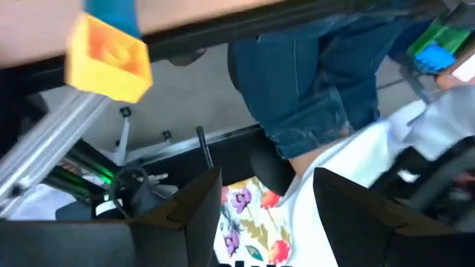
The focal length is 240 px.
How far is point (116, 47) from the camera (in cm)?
12.4
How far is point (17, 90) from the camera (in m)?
0.198
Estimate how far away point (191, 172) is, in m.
1.885
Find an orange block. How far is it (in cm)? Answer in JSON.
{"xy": [107, 61], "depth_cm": 11.6}
